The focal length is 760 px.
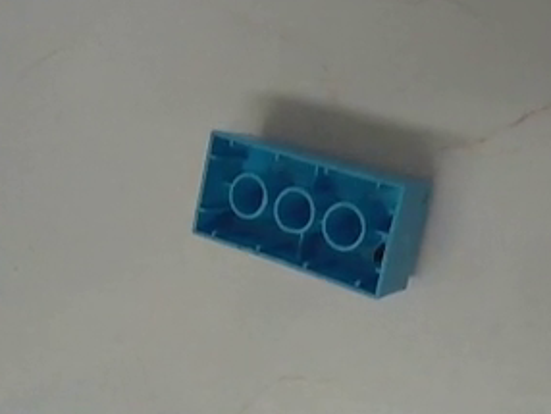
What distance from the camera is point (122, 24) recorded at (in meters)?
0.273

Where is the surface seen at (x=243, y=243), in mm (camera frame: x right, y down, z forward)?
(-9, 11, 219)

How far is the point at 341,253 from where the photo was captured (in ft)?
0.680

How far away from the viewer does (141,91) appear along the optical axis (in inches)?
10.59

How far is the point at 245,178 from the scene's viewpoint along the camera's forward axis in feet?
0.722

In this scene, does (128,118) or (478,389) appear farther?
(128,118)

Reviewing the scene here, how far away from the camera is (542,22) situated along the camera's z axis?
7.62 inches

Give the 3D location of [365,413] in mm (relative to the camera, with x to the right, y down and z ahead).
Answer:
(27, 62, 227)

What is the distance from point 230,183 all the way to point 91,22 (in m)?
0.096

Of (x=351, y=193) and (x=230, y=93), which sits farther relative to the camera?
(x=230, y=93)

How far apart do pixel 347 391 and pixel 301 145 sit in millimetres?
77

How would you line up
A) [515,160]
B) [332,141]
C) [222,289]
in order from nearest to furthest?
[515,160] < [332,141] < [222,289]

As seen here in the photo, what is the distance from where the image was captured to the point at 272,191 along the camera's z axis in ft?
0.711

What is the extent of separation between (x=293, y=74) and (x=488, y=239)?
79 millimetres

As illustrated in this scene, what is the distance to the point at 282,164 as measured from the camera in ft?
0.708

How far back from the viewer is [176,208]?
0.861 ft

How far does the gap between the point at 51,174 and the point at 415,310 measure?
0.152 metres

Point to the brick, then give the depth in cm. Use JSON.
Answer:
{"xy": [311, 212], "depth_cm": 21.6}
